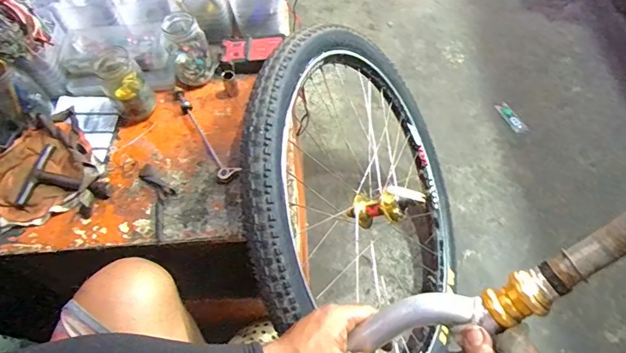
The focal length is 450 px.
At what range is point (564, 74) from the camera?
4.329 ft

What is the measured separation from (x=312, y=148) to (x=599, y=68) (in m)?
0.855

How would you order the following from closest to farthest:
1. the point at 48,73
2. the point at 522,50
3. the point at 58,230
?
the point at 58,230
the point at 48,73
the point at 522,50

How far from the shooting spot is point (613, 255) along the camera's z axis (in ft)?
1.262

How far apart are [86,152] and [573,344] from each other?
3.262ft

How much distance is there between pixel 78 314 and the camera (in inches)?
19.28

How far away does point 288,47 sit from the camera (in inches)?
25.33

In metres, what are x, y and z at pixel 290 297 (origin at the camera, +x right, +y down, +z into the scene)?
(-0.026, 0.142, 0.532)

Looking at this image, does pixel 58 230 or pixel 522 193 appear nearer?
pixel 58 230

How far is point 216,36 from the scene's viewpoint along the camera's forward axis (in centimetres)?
76.7

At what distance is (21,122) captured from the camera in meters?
0.685

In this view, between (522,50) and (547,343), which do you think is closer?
(547,343)

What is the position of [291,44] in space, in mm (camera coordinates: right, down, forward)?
(-30, -188, 649)

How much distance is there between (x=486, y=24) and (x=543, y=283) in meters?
1.221

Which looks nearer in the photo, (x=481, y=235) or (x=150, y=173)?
(x=150, y=173)

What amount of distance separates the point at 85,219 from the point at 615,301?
1.085m

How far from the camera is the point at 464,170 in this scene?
3.820ft

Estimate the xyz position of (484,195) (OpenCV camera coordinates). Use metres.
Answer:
(0.425, 0.047, 1.129)

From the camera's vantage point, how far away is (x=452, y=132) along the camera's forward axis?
1220mm

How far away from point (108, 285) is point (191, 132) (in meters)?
0.267

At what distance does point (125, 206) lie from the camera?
0.623 metres

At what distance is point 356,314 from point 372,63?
533 millimetres

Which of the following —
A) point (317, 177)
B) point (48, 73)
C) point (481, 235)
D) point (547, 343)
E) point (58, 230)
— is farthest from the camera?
point (317, 177)
